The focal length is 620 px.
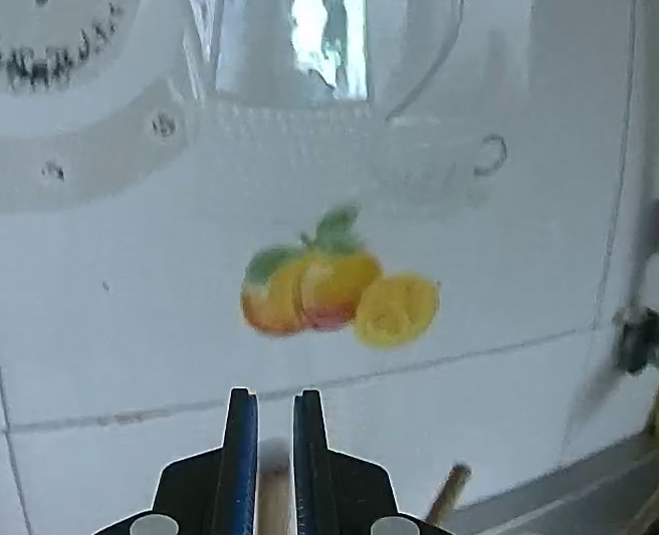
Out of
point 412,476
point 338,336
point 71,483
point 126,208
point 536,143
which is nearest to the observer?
point 126,208

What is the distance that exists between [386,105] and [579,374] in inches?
9.01

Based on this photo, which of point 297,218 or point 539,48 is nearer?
point 297,218

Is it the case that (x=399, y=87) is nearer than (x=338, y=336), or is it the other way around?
(x=399, y=87)

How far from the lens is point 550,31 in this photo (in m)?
0.282

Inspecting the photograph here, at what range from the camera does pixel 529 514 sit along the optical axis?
36.2cm

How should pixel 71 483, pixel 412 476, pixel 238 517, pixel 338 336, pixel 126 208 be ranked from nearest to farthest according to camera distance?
pixel 238 517
pixel 126 208
pixel 71 483
pixel 338 336
pixel 412 476

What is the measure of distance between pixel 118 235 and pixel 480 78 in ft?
0.567

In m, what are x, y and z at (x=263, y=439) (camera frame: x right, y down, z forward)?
(-0.029, 0.078, 0.273)

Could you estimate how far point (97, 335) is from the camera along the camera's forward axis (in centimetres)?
22.3

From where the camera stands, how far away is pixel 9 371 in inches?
8.27

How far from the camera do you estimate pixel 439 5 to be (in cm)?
24.8

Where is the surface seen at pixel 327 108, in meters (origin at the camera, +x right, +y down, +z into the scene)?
(0.000, -0.063, 0.239)

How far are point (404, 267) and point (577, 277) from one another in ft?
0.417

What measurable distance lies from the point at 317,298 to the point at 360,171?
2.22 inches

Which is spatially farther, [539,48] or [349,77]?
[539,48]

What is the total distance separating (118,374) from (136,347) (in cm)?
1.4

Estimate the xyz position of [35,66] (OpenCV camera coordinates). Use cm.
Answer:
(-9.8, -6.8, 18.4)

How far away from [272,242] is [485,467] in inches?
8.21

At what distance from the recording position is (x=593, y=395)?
15.29 inches

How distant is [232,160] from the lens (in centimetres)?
22.8

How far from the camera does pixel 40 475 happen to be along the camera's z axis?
22.8cm

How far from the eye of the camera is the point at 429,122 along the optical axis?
0.863ft
